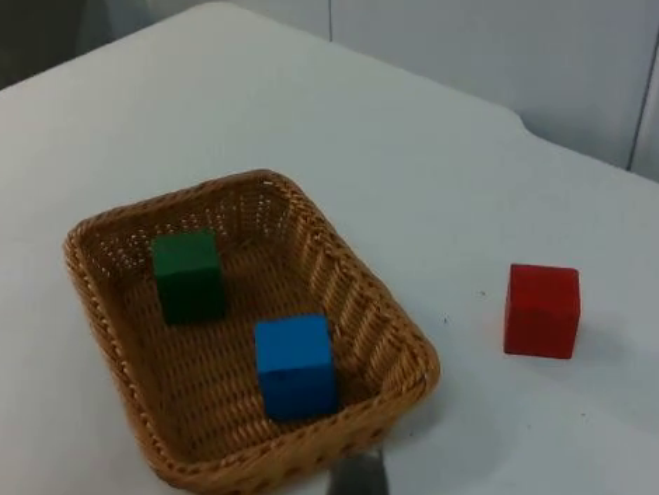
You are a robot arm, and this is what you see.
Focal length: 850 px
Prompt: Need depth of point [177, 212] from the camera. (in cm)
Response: Approximately 70.6 centimetres

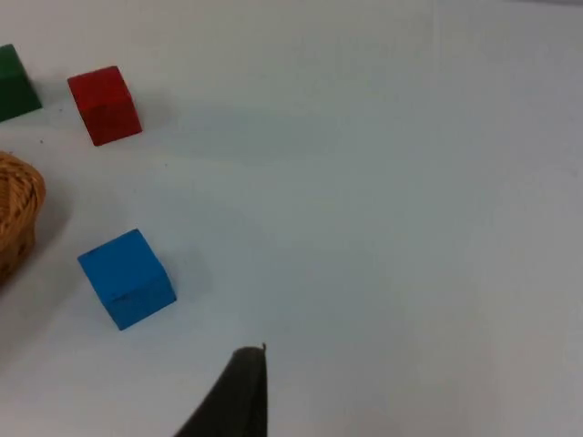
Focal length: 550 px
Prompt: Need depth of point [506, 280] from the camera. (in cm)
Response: Approximately 46.1 centimetres

